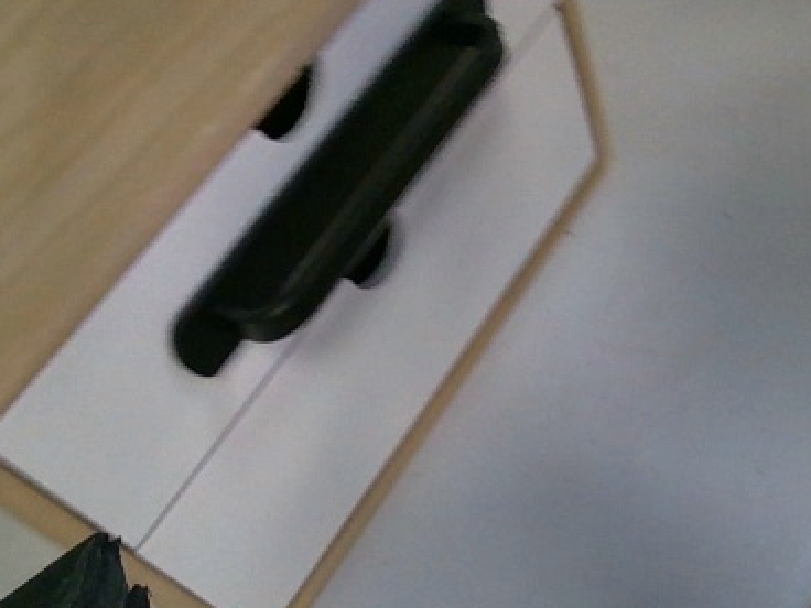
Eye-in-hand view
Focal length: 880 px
depth from camera for the handle seen at (x=316, y=236)
[cm]
The depth is 31.3 cm.

Width of the handle seen at (x=316, y=236) please. [cm]
I'd estimate 3.7 cm.

I'm curious how long the handle seen at (x=316, y=236) is. [cm]
Approximately 18.1 cm.

